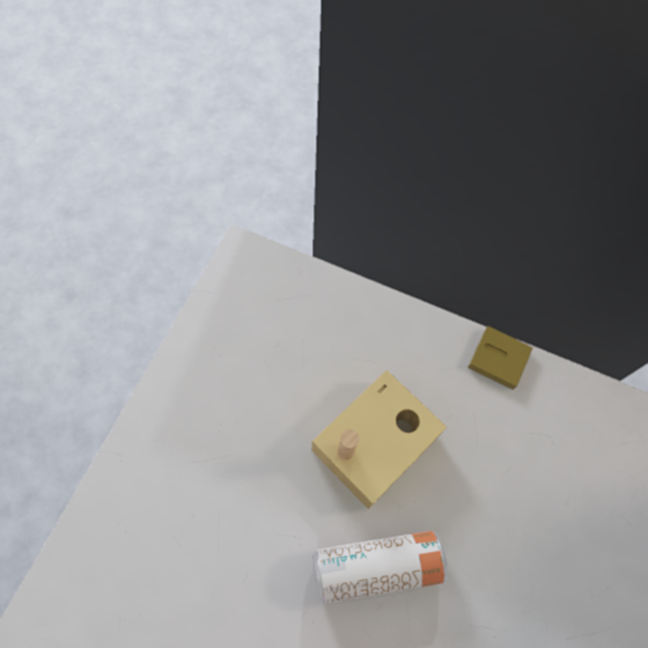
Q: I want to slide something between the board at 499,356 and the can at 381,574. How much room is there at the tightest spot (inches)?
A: 8 inches.
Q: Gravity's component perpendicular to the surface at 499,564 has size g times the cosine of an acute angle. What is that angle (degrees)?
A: 0°.
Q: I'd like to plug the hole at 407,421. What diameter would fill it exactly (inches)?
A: 1 inch.
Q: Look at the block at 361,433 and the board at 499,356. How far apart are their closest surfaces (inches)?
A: 4 inches.
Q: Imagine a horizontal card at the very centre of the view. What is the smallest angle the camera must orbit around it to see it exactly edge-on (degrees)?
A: 67°.
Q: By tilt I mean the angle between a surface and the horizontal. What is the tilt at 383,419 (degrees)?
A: 0°.
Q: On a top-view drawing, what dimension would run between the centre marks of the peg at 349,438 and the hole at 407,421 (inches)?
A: 3 inches.
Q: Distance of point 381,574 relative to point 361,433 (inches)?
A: 6 inches.
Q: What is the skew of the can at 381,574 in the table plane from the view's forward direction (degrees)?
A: 77°.
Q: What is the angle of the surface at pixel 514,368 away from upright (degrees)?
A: 90°.
